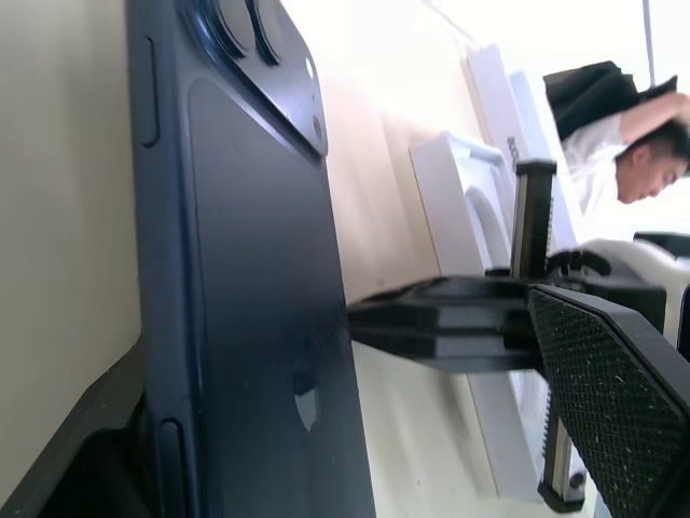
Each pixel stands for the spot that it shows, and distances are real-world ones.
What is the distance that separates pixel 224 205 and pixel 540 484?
14.5cm

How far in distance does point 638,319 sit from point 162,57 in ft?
0.29

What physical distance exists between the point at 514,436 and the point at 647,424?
160 mm

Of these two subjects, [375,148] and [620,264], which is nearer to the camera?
[620,264]

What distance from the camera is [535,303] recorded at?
0.338ft

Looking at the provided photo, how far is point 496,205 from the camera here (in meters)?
0.26

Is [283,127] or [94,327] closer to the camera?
[94,327]

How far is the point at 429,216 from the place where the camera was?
0.742ft

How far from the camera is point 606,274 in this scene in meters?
0.15

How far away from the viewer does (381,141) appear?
209 millimetres

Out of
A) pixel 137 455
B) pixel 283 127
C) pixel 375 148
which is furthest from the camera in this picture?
pixel 375 148

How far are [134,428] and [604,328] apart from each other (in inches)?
3.04

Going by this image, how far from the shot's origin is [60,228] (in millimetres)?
86

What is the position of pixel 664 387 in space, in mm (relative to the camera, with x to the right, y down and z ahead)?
(45, 18, 58)

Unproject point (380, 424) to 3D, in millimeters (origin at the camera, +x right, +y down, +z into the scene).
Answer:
(12, 59, 152)

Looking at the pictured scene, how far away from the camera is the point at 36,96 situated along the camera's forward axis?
89 millimetres

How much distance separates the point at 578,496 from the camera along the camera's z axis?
138 mm

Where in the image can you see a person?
[636, 162]
